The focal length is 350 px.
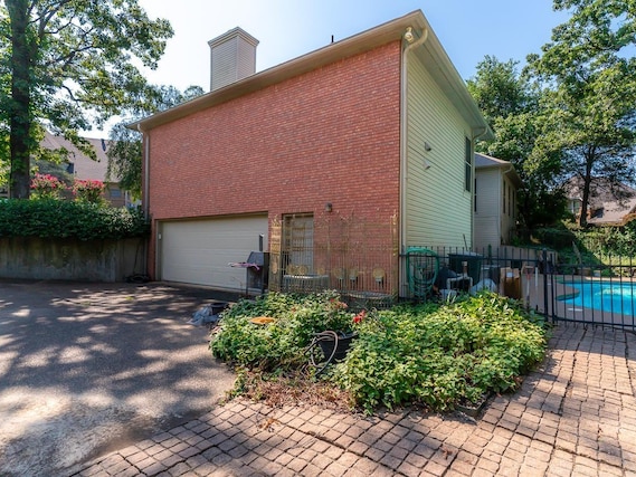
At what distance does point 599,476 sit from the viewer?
2176mm

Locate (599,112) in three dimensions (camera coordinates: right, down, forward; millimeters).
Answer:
(12208, -5470, 14959)

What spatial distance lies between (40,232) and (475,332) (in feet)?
43.1

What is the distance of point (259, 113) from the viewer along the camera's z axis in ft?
30.1

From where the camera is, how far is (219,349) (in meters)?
4.37

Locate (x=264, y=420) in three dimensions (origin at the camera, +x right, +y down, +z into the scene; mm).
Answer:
(-447, 1525, 2923)

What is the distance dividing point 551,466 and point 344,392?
163 centimetres

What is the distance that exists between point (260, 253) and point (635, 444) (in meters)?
7.04

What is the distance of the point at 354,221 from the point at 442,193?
10.3ft

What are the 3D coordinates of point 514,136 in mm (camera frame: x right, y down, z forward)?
(11604, -5993, 20412)

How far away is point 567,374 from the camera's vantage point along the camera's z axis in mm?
3744

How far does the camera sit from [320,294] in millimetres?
6258

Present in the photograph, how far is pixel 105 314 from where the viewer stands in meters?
6.96

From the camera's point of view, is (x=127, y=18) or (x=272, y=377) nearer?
(x=272, y=377)

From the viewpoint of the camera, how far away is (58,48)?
13895 mm

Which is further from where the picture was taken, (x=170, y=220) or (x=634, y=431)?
(x=170, y=220)

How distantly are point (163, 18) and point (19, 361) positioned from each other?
48.5 feet

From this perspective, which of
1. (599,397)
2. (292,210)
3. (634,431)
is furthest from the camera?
(292,210)

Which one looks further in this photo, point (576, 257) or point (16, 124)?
point (576, 257)

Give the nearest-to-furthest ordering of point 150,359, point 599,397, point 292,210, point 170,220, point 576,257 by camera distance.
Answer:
point 599,397 → point 150,359 → point 292,210 → point 170,220 → point 576,257

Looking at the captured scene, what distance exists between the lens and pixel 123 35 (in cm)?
1360

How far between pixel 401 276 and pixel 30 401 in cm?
560

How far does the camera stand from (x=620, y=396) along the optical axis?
10.6 feet
